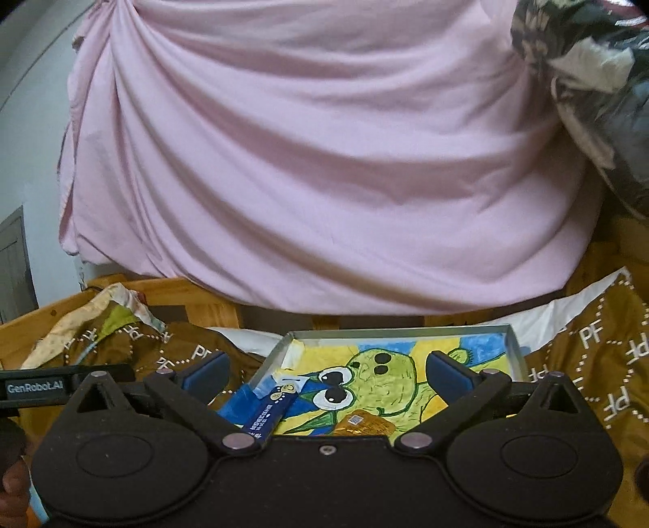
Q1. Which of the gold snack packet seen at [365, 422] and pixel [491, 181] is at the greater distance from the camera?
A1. pixel [491, 181]

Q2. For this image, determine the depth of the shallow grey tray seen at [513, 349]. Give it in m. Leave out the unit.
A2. 0.336

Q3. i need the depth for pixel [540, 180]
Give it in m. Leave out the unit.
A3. 0.405

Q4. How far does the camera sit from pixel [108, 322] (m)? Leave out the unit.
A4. 0.415

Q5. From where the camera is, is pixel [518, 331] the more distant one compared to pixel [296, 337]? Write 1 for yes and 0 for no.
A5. 0

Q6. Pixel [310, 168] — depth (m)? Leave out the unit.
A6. 0.463

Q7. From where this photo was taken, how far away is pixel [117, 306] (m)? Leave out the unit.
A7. 0.447

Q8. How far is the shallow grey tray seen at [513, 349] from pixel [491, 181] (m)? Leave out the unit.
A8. 0.266

